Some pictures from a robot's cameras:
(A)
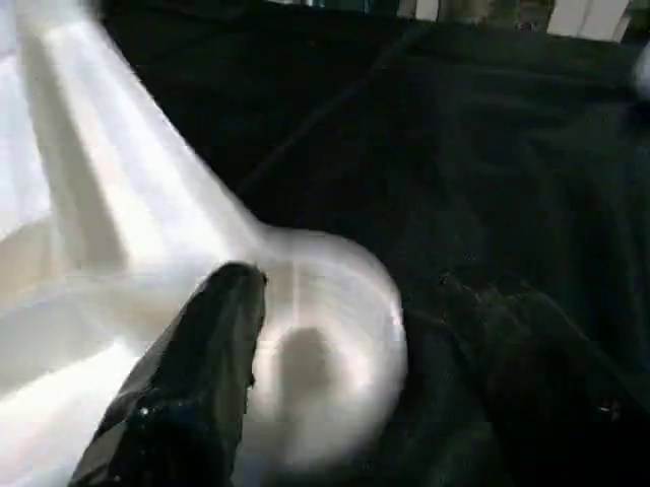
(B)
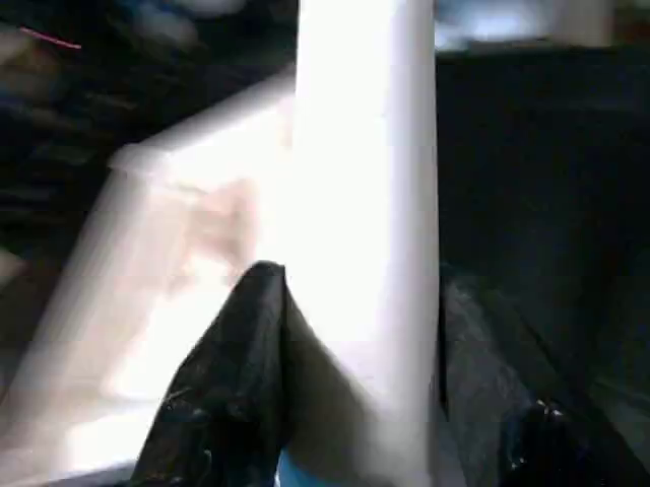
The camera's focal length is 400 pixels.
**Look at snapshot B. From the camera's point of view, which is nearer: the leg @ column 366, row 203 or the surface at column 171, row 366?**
The leg @ column 366, row 203.

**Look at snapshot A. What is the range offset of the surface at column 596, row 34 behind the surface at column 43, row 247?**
56.8 cm.

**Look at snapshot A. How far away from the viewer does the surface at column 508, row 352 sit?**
7.5 cm.

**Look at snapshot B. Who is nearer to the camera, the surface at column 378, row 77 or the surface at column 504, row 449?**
The surface at column 504, row 449.

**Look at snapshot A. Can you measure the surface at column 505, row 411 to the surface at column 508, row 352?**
1.2 cm.

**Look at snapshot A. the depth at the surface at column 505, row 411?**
7.6 cm.

